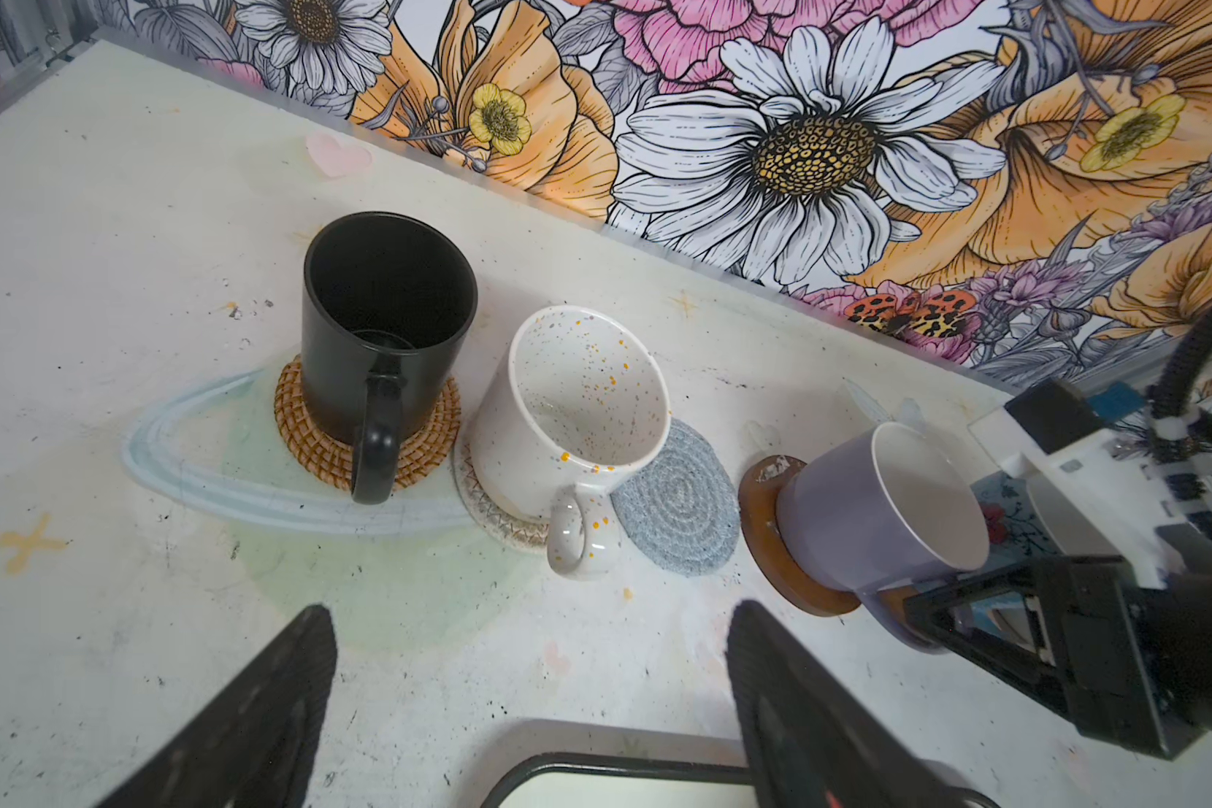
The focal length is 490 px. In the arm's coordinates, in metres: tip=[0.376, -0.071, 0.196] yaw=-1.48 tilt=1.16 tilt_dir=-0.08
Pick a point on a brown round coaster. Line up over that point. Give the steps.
Brown round coaster: at (326, 456)
Going straight down, the gripper lands at: (390, 716)
Gap right in the picture ≈ -0.054 m
Gap up in the picture ≈ 0.110 m
Picture right, in the arm's axes = (cos(yaw), sin(yaw)) = (cos(-1.48), sin(-1.48)) = (0.091, -0.996)
Picture up, in the arm's axes = (-sin(yaw), cos(yaw)) = (0.996, 0.091)
Move = gap right · picture right + gap up · picture up = -0.054 · (0.091, -0.996) + 0.110 · (0.996, 0.091) = (0.105, 0.064) m
Goal = tip + move = (0.376, -0.071) + (0.105, 0.064) = (0.481, -0.007) m
Length of the move = √(0.105² + 0.064²) = 0.123 m
Lined up to begin with (within 0.02 m)? 0.123 ≥ 0.02, so no
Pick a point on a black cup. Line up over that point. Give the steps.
Black cup: at (389, 276)
Going straight down, the gripper lands at: (390, 716)
Gap right in the picture ≈ -0.041 m
Gap up in the picture ≈ 0.185 m
Picture right, in the arm's axes = (cos(yaw), sin(yaw)) = (cos(-1.48), sin(-1.48)) = (0.091, -0.996)
Picture up, in the arm's axes = (-sin(yaw), cos(yaw)) = (0.996, 0.091)
Move = gap right · picture right + gap up · picture up = -0.041 · (0.091, -0.996) + 0.185 · (0.996, 0.091) = (0.181, 0.058) m
Goal = tip + move = (0.376, -0.071) + (0.181, 0.058) = (0.557, -0.013) m
Length of the move = √(0.181² + 0.058²) = 0.190 m
Lined up to begin with (within 0.02 m)? 0.190 ≥ 0.02, so no
